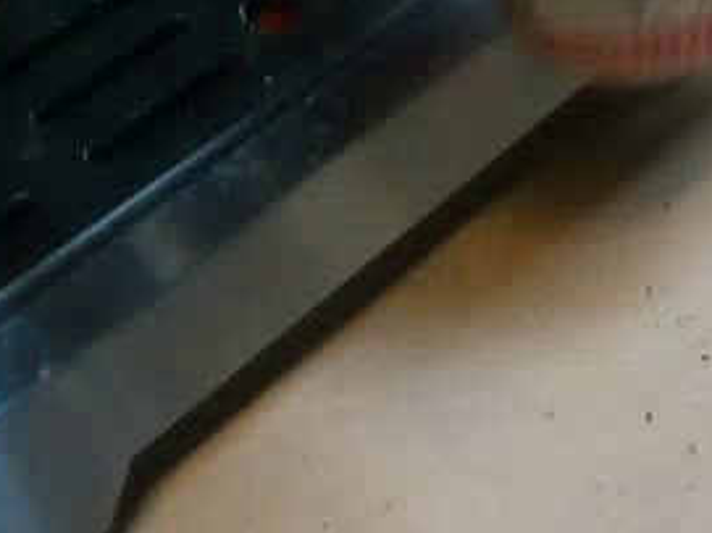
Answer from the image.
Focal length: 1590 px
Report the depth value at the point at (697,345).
Estimated at 309 mm.
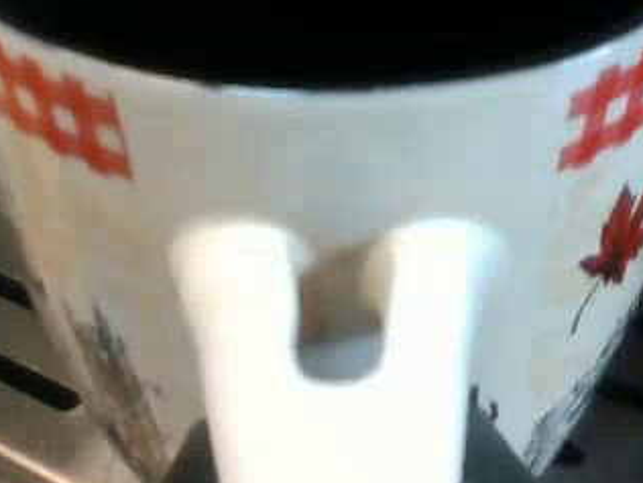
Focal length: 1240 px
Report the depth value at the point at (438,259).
Estimated at 107 mm.
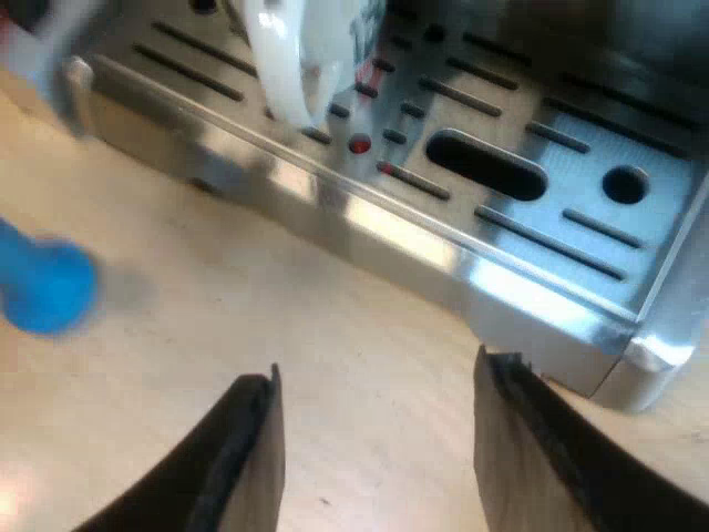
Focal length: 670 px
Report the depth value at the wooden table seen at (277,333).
Estimated at 355 mm.
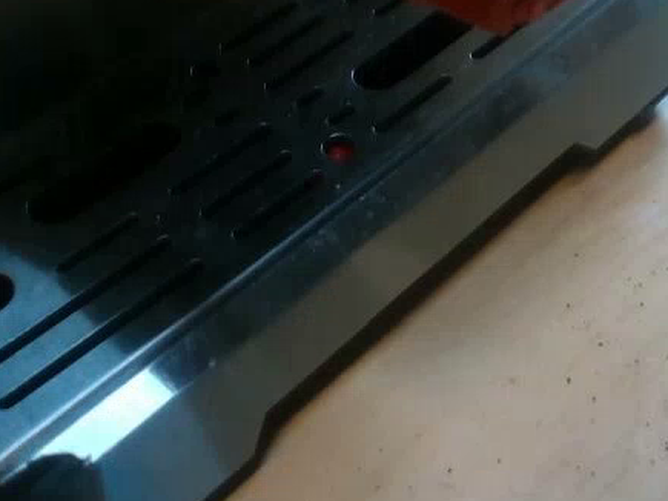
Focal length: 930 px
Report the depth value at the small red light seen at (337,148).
Estimated at 301 mm.
